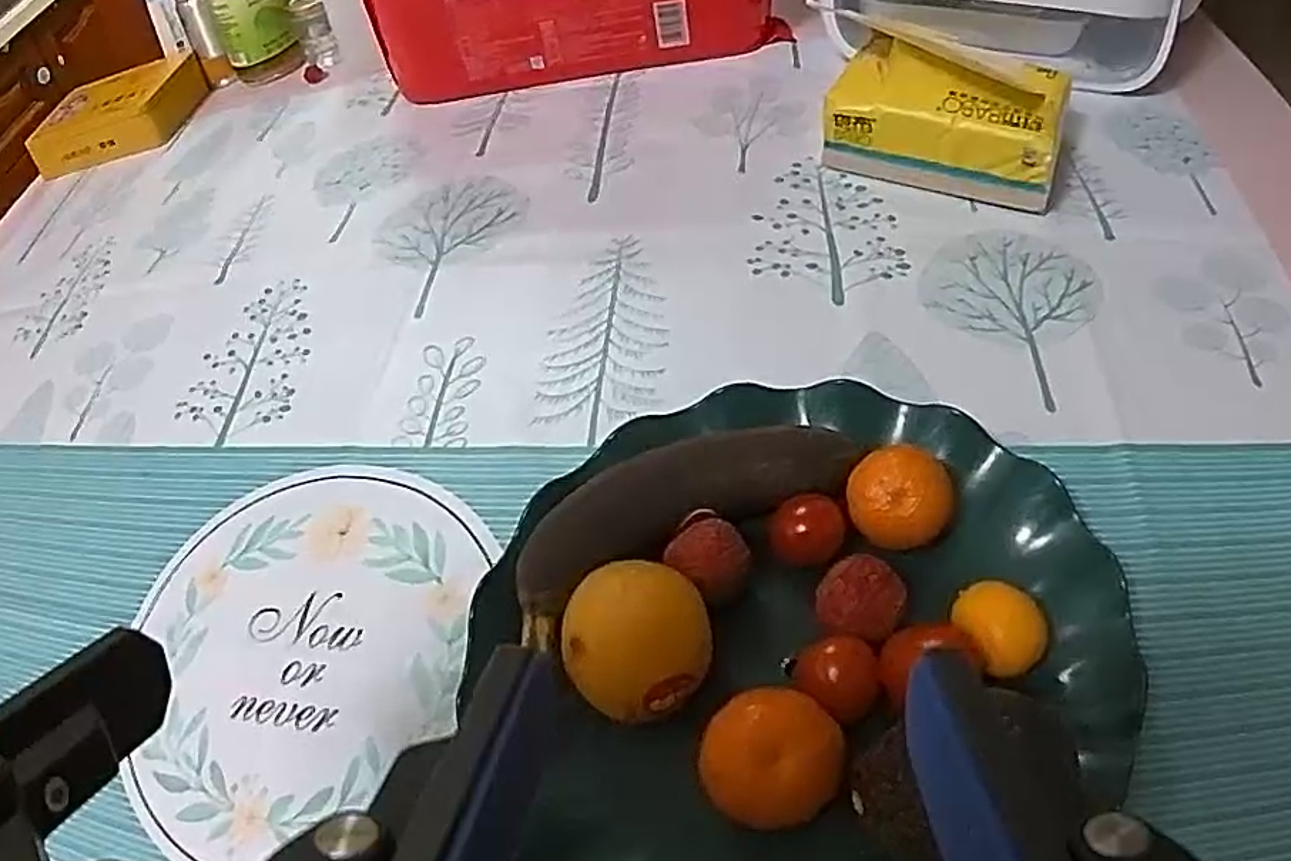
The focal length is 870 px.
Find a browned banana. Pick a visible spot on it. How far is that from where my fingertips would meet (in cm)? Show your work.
Where the fingertips would meet: pixel (734, 679), depth ≈ 12.9 cm
Browned banana: pixel (683, 479), depth ≈ 32.7 cm
Ahead = object depth - fingertip depth = 32.7 - 12.9 = 19.8 cm
Right of the fingertips ≈ -1.8 cm
Down from the fingertips ≈ -2.1 cm
Total distance = sqrt(ahead^2 + right^2 + down^2) = sqrt(19.8^2 + (-1.8)^2 + (-2.1)^2) = 20.0 cm
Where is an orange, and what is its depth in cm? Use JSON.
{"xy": [636, 639], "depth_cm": 27.3}
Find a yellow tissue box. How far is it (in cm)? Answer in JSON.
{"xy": [946, 126], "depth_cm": 44.5}
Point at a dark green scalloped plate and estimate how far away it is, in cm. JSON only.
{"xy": [1082, 543], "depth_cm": 30.6}
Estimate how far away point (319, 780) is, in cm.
29.4
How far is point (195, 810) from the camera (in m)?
0.28
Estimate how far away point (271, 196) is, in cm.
54.4
